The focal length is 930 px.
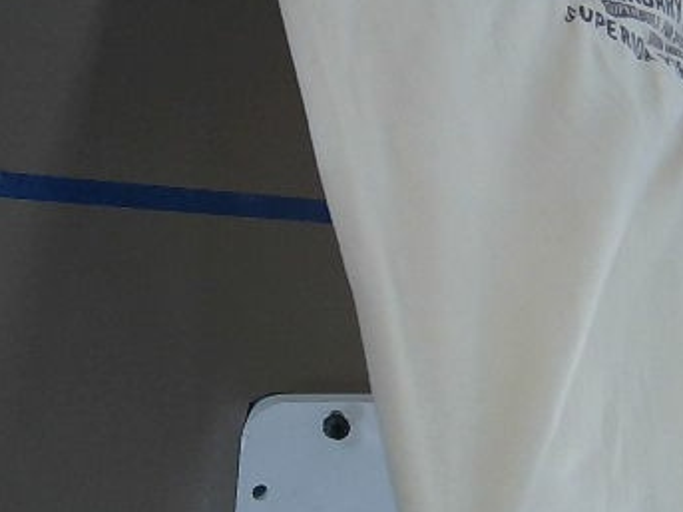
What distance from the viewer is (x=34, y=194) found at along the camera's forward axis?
0.365 metres

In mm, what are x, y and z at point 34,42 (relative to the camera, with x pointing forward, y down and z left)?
(359, -82, 118)

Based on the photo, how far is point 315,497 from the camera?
1.299 ft

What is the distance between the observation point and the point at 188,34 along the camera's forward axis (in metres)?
0.373

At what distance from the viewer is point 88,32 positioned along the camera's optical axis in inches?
14.29

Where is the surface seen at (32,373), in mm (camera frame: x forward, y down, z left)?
(373, 46, 122)

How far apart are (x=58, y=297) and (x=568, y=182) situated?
7.96 inches

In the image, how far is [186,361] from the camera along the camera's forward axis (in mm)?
387

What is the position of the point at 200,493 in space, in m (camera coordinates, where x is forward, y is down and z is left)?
(0.398, 0.101, 0.060)

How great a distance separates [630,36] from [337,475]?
22.2 cm

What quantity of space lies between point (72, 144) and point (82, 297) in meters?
0.061

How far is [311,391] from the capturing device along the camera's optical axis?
1.315 ft

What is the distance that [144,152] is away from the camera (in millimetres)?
376

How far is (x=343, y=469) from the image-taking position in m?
0.397

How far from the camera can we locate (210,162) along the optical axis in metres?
0.383

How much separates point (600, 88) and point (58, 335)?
9.20 inches

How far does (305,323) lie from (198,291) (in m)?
0.048

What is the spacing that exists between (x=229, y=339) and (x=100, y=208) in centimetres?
7.5
